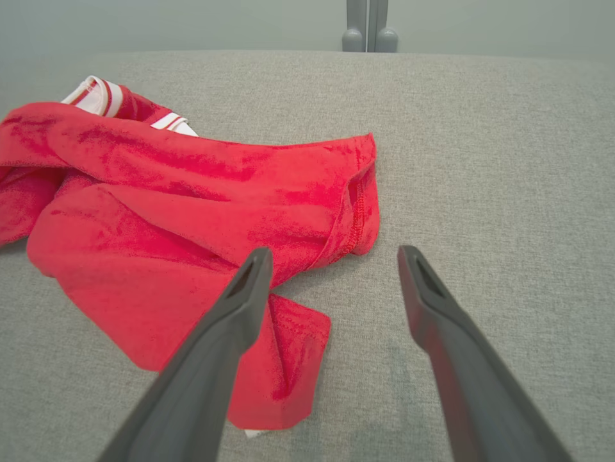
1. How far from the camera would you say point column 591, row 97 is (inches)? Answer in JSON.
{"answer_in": 11.3}
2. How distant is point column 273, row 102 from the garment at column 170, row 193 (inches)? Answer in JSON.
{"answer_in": 6.2}
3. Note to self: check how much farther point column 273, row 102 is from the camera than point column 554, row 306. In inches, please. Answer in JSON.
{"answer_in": 4.8}
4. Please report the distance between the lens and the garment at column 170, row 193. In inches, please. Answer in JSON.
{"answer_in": 8.4}
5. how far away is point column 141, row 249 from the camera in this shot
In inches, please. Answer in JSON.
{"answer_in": 8.3}
